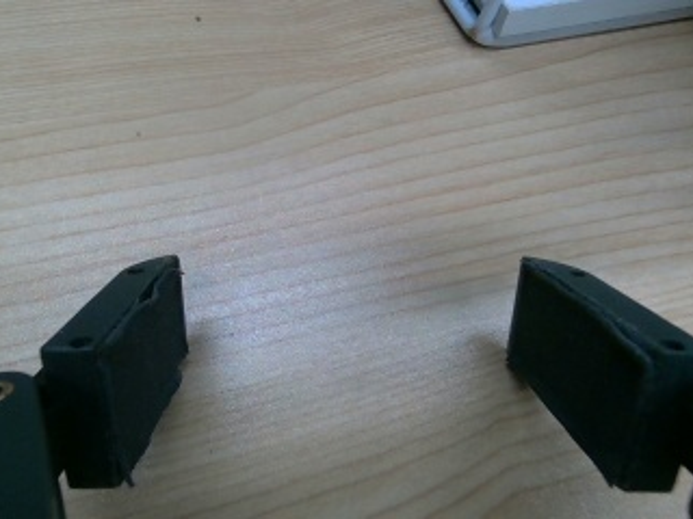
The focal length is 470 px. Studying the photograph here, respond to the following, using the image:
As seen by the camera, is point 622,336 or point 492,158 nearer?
point 622,336

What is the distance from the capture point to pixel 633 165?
5.48 inches

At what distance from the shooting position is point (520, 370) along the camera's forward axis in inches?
4.02

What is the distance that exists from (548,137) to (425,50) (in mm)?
49

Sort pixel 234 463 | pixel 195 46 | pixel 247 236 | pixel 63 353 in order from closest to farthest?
pixel 63 353, pixel 234 463, pixel 247 236, pixel 195 46

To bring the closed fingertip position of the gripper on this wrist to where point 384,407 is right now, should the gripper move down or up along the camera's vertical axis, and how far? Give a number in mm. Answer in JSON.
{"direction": "down", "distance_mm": 24}

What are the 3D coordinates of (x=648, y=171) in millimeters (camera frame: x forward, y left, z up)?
(139, -83, 24)

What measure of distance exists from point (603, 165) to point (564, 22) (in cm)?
5.3

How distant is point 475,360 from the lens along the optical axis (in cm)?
10.7

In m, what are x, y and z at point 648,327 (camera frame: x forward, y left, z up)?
(0.070, -0.042, -0.010)

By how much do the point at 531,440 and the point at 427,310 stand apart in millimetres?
34

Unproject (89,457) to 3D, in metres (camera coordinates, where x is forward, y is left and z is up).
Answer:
(0.062, 0.036, -0.028)

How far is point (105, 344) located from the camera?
0.060 meters

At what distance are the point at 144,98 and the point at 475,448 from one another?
0.428 ft

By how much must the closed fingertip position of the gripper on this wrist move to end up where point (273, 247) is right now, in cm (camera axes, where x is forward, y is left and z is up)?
(0.3, 1.7, 1.1)

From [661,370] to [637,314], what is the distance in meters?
0.011

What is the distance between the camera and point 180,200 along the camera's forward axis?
121 mm

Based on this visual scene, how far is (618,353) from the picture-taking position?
0.069m

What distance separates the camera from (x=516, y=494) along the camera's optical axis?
94mm

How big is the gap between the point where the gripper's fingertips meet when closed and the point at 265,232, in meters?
0.024

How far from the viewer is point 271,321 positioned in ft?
0.351

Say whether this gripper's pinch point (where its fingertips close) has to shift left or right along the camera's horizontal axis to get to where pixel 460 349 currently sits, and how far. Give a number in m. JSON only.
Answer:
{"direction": "right", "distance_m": 0.027}

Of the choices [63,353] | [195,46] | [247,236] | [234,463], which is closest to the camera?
[63,353]

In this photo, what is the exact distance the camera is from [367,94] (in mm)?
146

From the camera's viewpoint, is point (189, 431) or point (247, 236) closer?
point (189, 431)

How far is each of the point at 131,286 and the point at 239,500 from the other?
47 millimetres

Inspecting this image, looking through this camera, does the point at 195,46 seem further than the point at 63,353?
Yes
